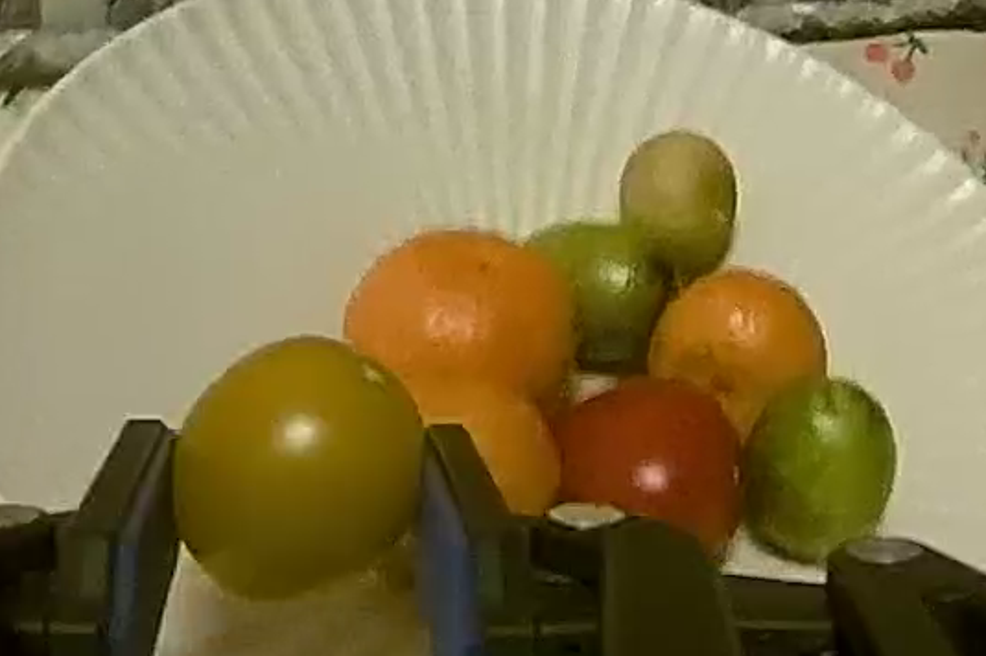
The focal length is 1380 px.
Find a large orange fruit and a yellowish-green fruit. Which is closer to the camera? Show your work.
Large orange fruit: at (459, 316), depth ≈ 23.2 cm
Yellowish-green fruit: at (680, 199), depth ≈ 26.7 cm
Compare the depths: 23.2 < 26.7
Closer: large orange fruit
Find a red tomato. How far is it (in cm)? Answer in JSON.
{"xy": [653, 457], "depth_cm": 21.8}
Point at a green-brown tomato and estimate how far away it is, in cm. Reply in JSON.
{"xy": [299, 467], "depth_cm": 14.0}
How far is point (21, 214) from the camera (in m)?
0.24
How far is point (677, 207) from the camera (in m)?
0.27
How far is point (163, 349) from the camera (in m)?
0.24
